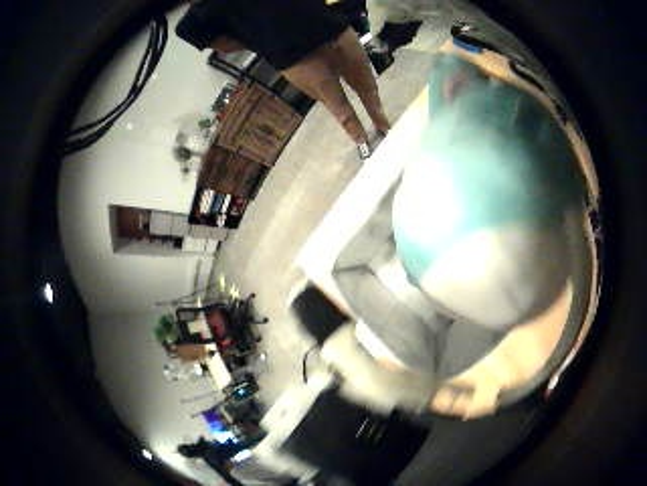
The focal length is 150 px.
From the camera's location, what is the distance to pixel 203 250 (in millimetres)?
2518

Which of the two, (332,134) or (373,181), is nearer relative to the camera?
(373,181)

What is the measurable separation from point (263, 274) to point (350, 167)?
5.116ft

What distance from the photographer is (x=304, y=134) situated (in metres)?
1.601

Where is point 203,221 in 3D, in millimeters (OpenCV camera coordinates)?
(-1775, -262, 1922)

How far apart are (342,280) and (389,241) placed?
5.74 inches

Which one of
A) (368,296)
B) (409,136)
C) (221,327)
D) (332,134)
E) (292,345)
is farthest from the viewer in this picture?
(221,327)

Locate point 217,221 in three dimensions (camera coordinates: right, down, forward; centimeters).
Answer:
(-163.2, -27.4, 209.8)

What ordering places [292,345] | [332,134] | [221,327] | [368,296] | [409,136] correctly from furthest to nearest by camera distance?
[221,327]
[292,345]
[332,134]
[368,296]
[409,136]

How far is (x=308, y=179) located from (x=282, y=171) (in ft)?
1.653

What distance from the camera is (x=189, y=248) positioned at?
2263mm

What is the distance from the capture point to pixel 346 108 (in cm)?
72.8

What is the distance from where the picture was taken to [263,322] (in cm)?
166.9

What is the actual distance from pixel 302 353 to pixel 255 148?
236.4cm

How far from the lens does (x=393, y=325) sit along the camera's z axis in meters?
0.199

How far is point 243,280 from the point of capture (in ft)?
6.959

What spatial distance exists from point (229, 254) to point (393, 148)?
2.936 metres

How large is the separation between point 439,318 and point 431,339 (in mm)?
47

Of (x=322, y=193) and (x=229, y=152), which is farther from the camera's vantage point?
(x=229, y=152)

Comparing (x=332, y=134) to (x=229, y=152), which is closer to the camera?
(x=332, y=134)

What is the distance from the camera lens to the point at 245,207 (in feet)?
7.443

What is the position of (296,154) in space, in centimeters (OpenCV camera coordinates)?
(-29.5, -99.6, 164.7)

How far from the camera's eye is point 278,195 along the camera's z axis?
1.763 meters
